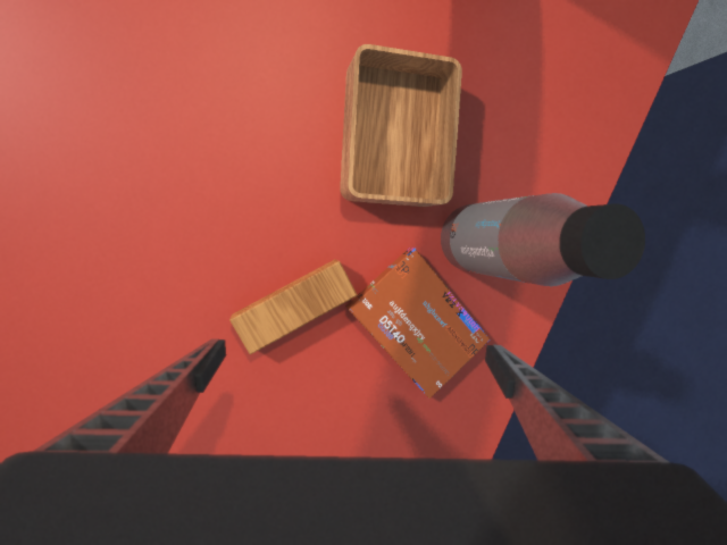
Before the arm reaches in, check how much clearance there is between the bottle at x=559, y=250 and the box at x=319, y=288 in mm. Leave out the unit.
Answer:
66
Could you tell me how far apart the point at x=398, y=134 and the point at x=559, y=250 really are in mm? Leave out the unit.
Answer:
132
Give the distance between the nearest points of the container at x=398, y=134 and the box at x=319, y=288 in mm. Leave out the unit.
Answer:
38
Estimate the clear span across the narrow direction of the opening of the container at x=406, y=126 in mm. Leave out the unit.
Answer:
58
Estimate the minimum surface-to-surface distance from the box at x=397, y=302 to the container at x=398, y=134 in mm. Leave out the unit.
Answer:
27
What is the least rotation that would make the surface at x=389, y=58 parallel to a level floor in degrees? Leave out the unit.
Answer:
90
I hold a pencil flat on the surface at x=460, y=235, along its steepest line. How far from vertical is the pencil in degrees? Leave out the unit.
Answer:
0
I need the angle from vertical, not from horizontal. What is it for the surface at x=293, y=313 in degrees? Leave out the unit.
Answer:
90
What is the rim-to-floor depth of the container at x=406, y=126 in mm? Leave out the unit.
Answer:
25
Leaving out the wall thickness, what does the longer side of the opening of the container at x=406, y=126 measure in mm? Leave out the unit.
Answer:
79
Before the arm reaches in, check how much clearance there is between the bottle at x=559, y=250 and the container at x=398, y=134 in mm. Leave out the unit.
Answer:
14
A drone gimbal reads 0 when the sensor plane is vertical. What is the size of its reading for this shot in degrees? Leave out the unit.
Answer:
76
